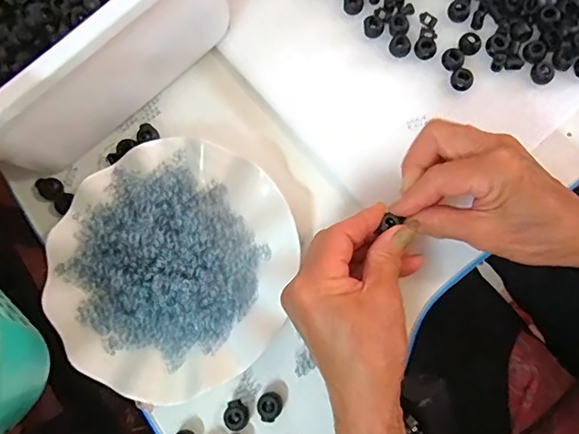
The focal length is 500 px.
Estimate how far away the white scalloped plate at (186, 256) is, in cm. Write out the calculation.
Endpoints: (167, 137), (167, 406)
Physical size ≈ 19.9 cm
Size in the image = 406 - 137 = 269 px
Depth = focal length * physical size / size in the image = 500 * 19.9 / 269 = 37.0 cm
